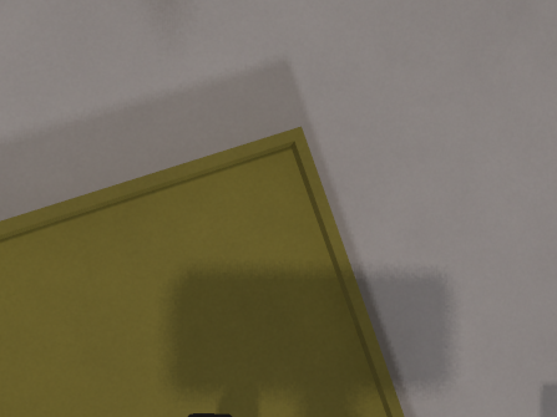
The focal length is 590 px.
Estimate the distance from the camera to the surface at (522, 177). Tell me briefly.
Roughly 20.0 centimeters.
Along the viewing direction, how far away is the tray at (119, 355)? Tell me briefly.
About 18.0 centimeters from the camera.
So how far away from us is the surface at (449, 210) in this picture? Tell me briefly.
19.6 centimeters.
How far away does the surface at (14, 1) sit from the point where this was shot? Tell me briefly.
Depth: 18.7 centimeters.
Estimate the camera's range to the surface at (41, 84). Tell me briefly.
18.6 centimeters or so.
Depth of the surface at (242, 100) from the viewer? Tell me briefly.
19.2 centimeters, roughly.
